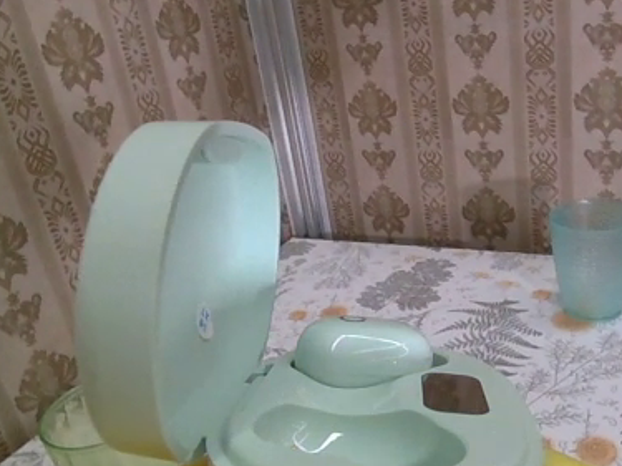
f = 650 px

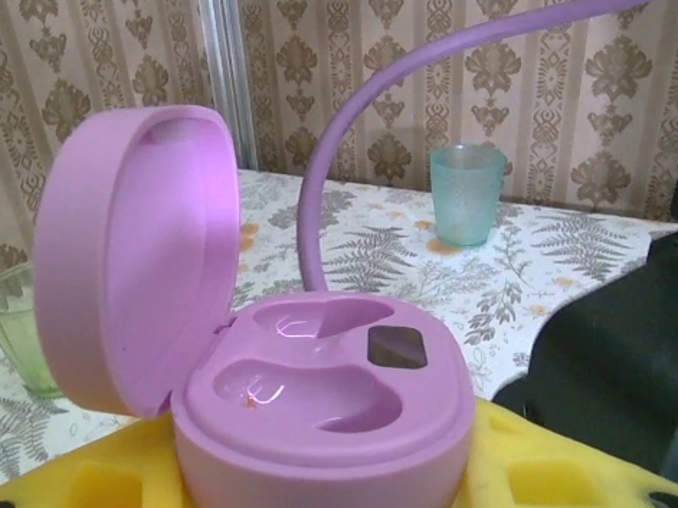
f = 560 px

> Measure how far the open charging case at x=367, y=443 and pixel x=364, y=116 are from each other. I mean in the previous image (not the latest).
77.7 centimeters
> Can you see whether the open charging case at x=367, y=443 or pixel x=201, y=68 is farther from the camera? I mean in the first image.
pixel x=201, y=68
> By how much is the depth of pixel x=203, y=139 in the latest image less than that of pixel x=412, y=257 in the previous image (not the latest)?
67.4 centimeters
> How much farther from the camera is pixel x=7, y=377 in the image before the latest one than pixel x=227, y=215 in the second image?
46.1 centimeters
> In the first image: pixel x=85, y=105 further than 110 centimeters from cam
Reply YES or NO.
NO
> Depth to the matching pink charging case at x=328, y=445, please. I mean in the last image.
5.9 centimeters
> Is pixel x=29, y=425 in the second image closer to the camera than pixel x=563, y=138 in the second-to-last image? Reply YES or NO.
YES
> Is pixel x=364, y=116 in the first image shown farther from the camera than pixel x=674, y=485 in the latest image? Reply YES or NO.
YES
